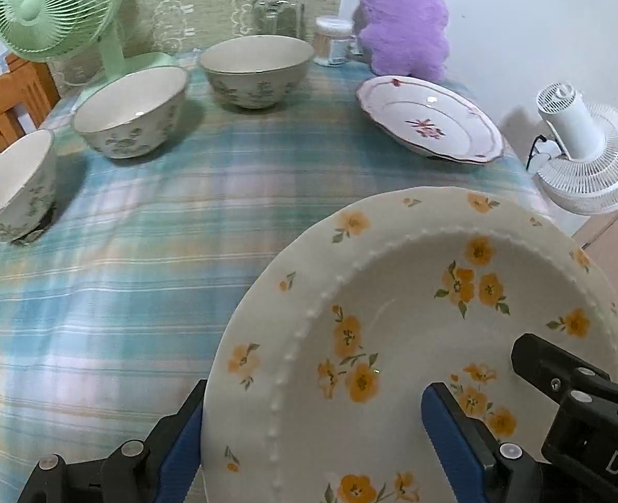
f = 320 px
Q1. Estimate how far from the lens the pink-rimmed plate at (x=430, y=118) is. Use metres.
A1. about 0.359m

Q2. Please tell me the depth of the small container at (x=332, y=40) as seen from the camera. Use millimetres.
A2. about 392mm

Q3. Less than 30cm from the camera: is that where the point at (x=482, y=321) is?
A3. yes

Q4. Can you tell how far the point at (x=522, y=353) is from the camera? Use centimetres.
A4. about 10.8cm

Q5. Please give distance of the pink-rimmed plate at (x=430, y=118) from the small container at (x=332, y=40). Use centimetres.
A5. about 18.6cm

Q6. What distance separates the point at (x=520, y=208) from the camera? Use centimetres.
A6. about 12.7cm

